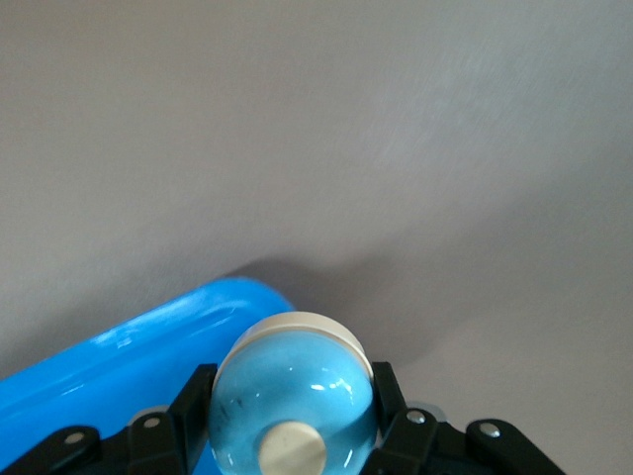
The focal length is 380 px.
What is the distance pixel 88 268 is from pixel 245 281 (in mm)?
107

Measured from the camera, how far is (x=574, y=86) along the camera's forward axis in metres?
0.205

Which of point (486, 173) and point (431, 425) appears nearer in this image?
point (431, 425)

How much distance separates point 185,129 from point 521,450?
21.0 cm

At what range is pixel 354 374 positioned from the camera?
4.91 inches

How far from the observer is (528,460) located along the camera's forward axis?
0.091 meters

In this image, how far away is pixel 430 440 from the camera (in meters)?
0.101

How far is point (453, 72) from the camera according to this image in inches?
8.16

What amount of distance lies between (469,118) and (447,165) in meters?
0.028

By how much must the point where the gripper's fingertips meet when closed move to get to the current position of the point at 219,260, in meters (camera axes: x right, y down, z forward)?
(-0.047, -0.047, 0.058)

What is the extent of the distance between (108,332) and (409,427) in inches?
6.28

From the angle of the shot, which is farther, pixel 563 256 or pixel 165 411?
pixel 563 256

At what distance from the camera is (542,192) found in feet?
0.689

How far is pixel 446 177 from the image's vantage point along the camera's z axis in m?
0.212

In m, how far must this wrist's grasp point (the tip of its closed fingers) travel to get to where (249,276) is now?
0.075

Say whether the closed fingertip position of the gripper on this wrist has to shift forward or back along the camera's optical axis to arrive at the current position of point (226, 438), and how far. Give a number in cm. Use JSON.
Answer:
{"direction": "back", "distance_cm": 4.4}

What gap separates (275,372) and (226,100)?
157 millimetres

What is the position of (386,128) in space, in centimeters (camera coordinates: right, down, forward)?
(3.7, -6.1, 21.1)

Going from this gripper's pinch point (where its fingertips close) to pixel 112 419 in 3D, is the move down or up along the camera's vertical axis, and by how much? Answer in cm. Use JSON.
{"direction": "down", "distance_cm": 4.9}

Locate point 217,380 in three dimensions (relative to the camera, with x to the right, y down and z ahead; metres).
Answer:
(-0.035, 0.049, 0.131)

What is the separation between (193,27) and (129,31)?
0.122 ft

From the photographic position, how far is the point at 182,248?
223 millimetres

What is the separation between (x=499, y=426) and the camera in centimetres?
10.3

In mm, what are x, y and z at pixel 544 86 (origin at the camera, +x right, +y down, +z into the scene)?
(122, -83, 205)

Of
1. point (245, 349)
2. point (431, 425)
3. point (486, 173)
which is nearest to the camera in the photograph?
point (431, 425)

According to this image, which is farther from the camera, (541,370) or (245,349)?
(541,370)

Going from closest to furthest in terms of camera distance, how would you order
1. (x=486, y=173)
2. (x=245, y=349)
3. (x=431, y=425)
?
1. (x=431, y=425)
2. (x=245, y=349)
3. (x=486, y=173)
